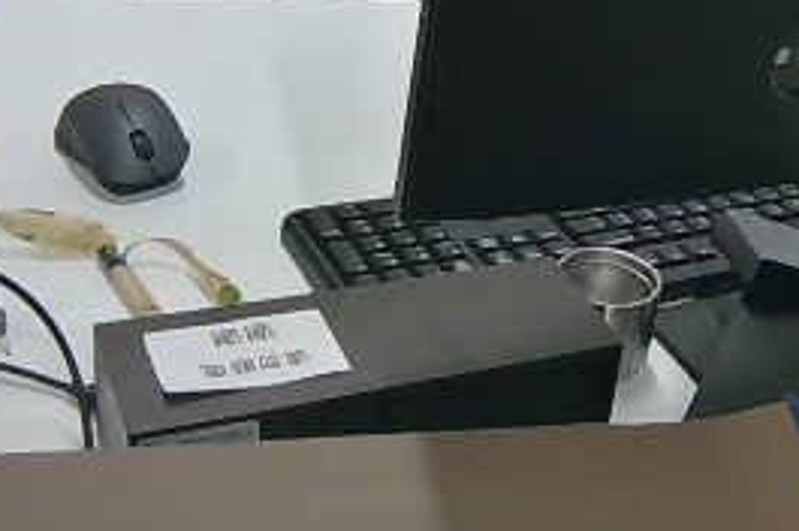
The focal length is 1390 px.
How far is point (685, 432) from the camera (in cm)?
54.3
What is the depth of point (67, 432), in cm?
65.3
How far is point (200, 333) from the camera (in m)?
0.621
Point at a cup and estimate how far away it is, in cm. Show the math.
Position in the image: (622, 285)
Edges: (597, 249), (649, 345)
Size in the image = sqrt((649 - 597)**2 + (345 - 249)**2) = 109 px
True size ~ 5.9 cm
Distance = focal length * true size / size in the image = 1390 * 5.9 / 109 = 75.2 cm
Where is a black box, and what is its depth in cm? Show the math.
Position in the image: (486, 345)
Edges: (98, 368), (615, 338)
Size in the image = sqrt((615 - 98)**2 + (368 - 338)**2) = 518 px
True size ~ 23.1 cm
Distance = focal length * true size / size in the image = 1390 * 23.1 / 518 = 62.0 cm
